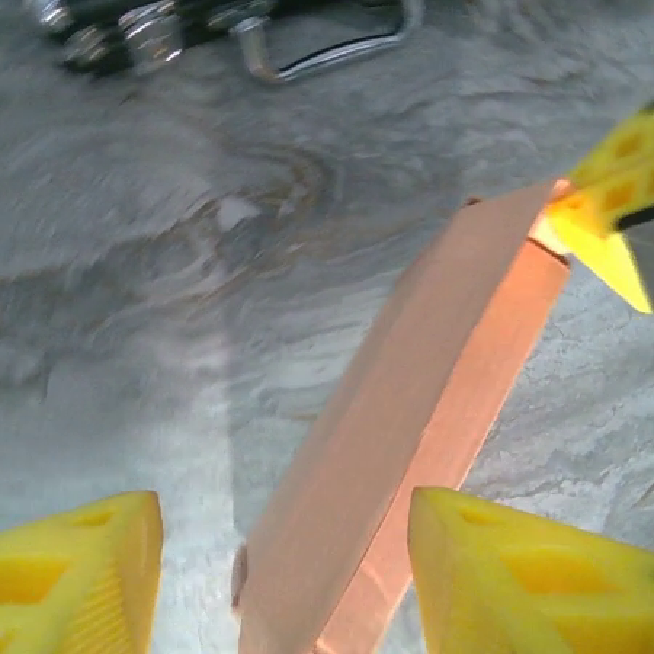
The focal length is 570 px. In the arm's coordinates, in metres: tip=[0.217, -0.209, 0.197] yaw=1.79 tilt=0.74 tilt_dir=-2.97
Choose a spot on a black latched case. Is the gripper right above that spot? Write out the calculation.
Black latched case: pixel (124, 13)
Where the gripper would land: (269, 493)
Error right in the image ≈ -0.071 m
Error up in the image ≈ 0.223 m
Image right, in the arm's axes = (cos(yaw), sin(yaw)) = (cos(1.79), sin(1.79)) = (-0.217, 0.976)
Image up, in the arm's axes = (-sin(yaw), cos(yaw)) = (-0.976, -0.217)
Move = error right × image right + error up × image up = -0.071 × (-0.217, 0.976) + 0.223 × (-0.976, -0.217) = (-0.202, -0.118) m
Target = tip + move = (0.217, -0.209) + (-0.202, -0.118) = (0.015, -0.327) m
Distance to move = √((-0.202)² + (-0.118)²) = 0.234 m
Lined up (within 0.02 m)? 0.234 ≥ 0.02, so no
